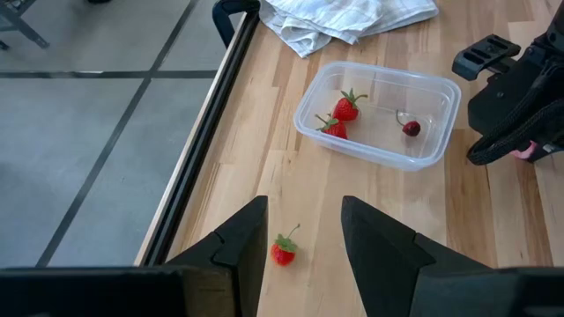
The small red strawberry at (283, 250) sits 0.220m from the gripper's fingertips.
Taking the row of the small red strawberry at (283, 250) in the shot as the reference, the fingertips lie above it.
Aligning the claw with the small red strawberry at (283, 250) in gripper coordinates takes 0.012m to the left and 0.145m down.
